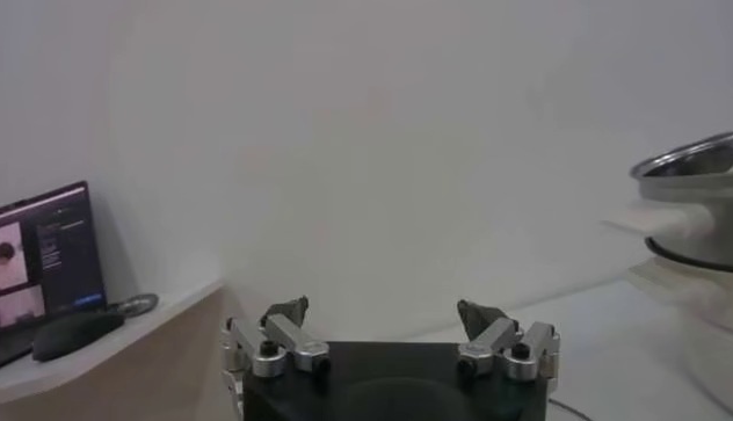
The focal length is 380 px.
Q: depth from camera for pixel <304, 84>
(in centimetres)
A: 67.0 cm
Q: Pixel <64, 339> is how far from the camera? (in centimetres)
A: 46.7 cm
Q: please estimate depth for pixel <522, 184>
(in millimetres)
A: 638 mm
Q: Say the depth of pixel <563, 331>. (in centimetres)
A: 54.1 cm
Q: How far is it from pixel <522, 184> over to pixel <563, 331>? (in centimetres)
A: 23.7 cm
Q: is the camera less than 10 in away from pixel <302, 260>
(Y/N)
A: N
